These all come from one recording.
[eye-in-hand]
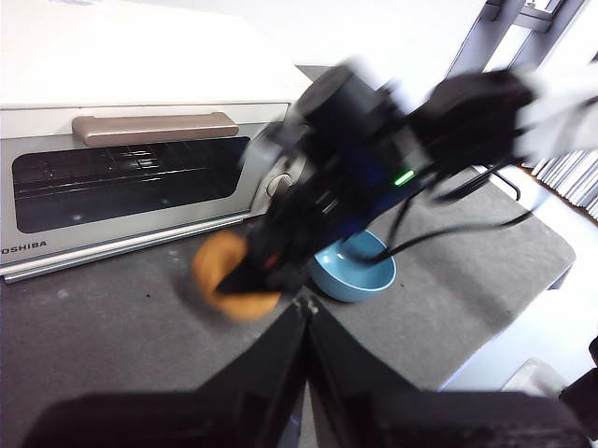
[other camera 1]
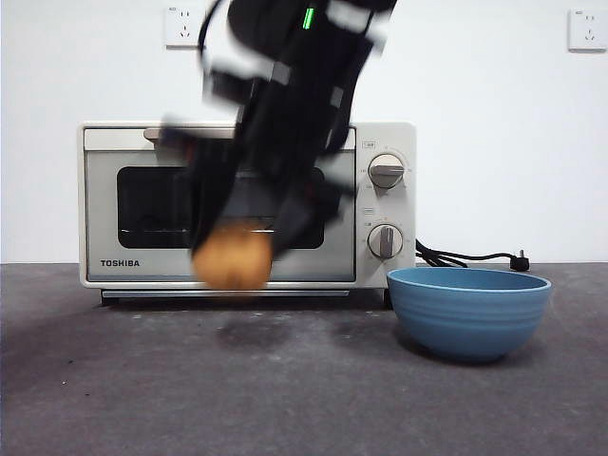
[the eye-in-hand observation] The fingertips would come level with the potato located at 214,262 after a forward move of 11.1 in.
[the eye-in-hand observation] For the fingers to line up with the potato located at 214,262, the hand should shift 3.7 in to the left.
